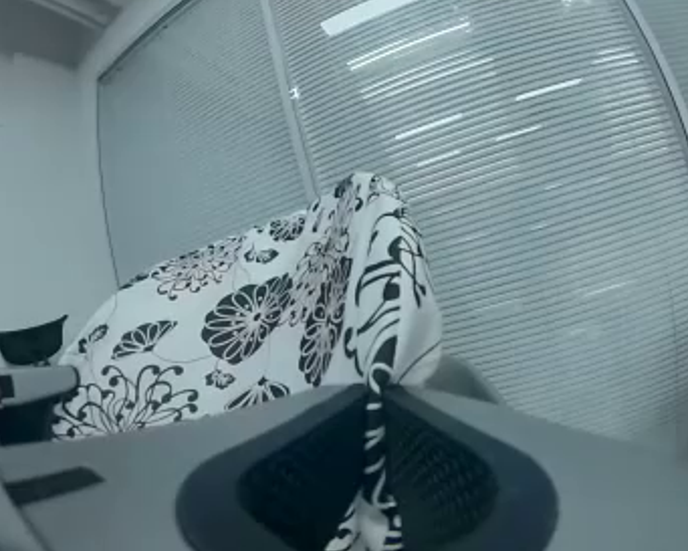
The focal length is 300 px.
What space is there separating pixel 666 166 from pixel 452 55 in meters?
0.29

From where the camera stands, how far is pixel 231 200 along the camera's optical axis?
0.41m

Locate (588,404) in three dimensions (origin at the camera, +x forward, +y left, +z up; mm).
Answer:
(310, -309, -178)

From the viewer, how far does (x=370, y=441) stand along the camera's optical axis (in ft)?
0.34

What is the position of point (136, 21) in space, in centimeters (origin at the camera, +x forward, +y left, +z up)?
(39.0, 38.9, 43.4)

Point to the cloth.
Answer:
[358, 539]

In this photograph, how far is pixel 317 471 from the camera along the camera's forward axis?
0.08 m

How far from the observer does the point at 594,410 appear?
0.31 meters

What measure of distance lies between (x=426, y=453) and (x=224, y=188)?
0.42 m

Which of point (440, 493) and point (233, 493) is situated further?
point (440, 493)

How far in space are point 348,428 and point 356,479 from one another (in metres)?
0.03

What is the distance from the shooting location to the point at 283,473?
0.230ft

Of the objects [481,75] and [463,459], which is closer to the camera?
[463,459]

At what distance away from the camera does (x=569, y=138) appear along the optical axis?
0.25 meters

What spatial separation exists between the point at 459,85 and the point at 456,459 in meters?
0.35

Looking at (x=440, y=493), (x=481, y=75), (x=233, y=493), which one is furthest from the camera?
(x=481, y=75)

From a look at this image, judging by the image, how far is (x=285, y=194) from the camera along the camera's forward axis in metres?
0.38

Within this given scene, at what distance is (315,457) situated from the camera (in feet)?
0.26
